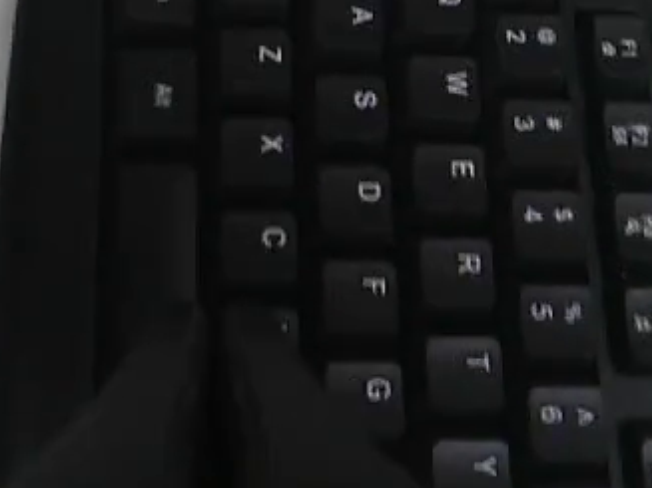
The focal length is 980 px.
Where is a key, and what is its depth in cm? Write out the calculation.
Pixel: (469, 469)
Opposite edges: (433, 480), (511, 480)
Size in pixels = 511 − 433 = 78 px
Actual size ≈ 1.4 cm
Distance = focal length × actual size ÷ size in pixels = 980 × 1.4 ÷ 78 = 17.6 cm
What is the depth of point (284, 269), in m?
0.186
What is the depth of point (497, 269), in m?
0.192
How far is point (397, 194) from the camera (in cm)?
19.5
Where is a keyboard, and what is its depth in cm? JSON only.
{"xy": [385, 68], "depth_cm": 20.1}
